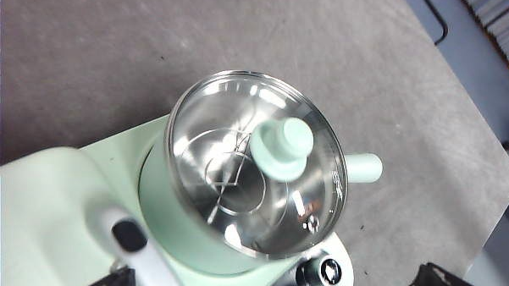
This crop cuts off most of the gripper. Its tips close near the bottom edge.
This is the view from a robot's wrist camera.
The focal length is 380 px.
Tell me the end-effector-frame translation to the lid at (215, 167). 5.3cm left, then 2.9cm down, then 20.3cm forward
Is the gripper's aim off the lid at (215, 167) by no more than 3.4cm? no
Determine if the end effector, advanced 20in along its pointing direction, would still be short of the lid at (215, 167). no
